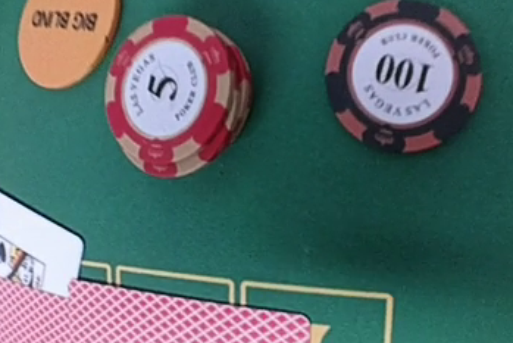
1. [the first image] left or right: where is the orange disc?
Left.
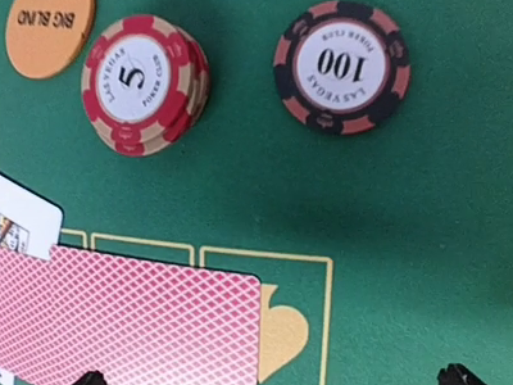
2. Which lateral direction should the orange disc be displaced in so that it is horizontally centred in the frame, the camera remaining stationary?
Right.
